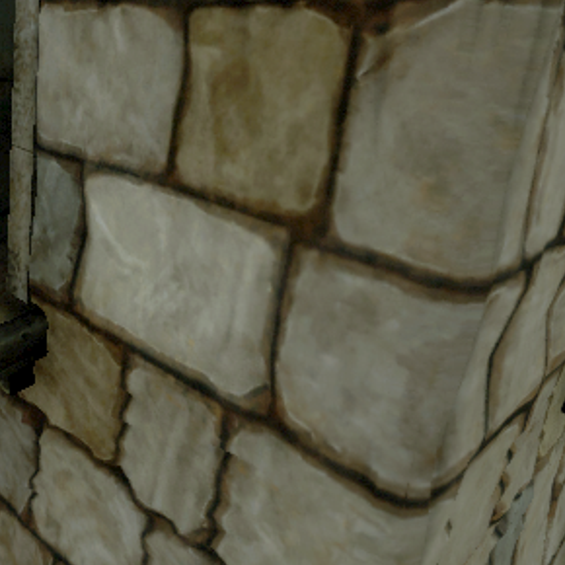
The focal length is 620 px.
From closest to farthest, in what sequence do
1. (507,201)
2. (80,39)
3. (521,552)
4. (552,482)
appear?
(507,201) → (80,39) → (521,552) → (552,482)

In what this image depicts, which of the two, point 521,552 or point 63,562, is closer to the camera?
point 63,562

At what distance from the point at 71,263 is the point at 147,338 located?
0.22 m

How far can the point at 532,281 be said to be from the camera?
0.80 m

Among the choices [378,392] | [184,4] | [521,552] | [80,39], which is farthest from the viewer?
[521,552]

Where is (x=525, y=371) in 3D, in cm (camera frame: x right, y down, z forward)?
(35, 12, 96)

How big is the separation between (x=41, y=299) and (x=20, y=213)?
0.16 meters

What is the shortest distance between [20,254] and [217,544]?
61 cm

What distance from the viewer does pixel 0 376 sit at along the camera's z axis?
110 cm

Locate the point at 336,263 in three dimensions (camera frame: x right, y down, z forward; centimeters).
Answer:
(6, -3, 73)

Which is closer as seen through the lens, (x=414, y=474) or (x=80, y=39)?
(x=414, y=474)

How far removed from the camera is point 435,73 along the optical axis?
0.61 meters

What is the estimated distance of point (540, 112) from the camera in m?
0.65

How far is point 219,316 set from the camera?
86 centimetres

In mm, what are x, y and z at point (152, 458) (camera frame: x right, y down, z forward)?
(-208, 271, 1015)

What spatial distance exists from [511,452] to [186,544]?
1.78ft

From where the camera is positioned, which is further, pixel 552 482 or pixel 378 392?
pixel 552 482

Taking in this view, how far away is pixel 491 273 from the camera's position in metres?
0.68

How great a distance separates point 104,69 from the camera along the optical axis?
906mm

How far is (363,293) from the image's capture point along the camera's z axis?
0.72 metres

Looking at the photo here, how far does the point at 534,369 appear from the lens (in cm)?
101

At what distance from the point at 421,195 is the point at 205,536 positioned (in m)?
0.63

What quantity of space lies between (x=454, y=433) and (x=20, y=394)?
0.87m
